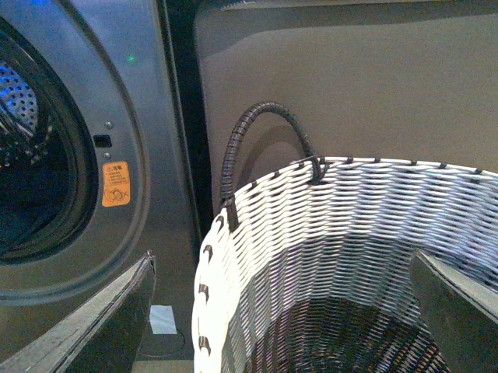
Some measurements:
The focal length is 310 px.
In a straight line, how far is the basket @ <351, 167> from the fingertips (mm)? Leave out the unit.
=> 306
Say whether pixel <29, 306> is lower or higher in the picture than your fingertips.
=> lower
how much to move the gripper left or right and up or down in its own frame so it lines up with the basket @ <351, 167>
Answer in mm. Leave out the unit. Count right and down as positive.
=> 116, 96
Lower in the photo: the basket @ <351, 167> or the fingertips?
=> the fingertips
